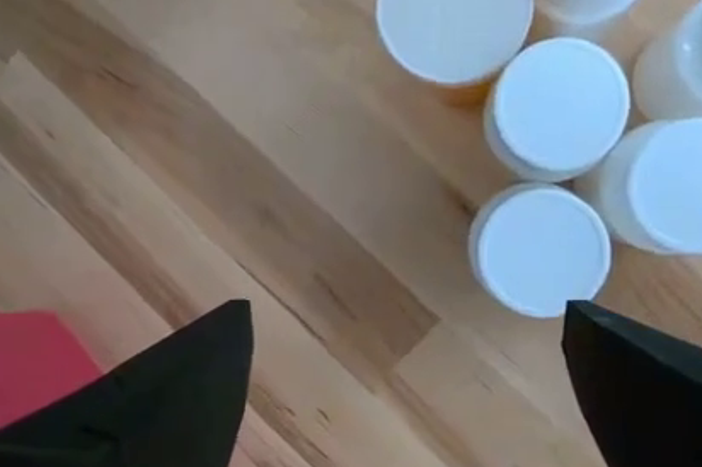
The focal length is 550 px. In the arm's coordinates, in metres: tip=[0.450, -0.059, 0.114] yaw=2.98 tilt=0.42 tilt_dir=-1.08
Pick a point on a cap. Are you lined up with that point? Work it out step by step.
Cap: at (537, 242)
Going straight down, the gripper lands at: (465, 261)
Error right in the image: about 0.024 m
Error up in the image: about 0.012 m
Image right, in the arm's axes = (cos(yaw), sin(yaw)) = (cos(2.98), sin(2.98)) = (-0.987, 0.161)
Image up, in the arm's axes = (-sin(yaw), cos(yaw)) = (-0.161, -0.987)
Move = error right * image right + error up * image up = 0.024 * (-0.987, 0.161) + 0.012 * (-0.161, -0.987) = (-0.026, -0.008) m
New position = tip + move = (0.450, -0.059) + (-0.026, -0.008) = (0.424, -0.067) m
Distance to move = sqrt((-0.026)^2 + (-0.008)^2) = 0.027 m
Lined up (within 0.02 m)? 0.027 >= 0.02, so no
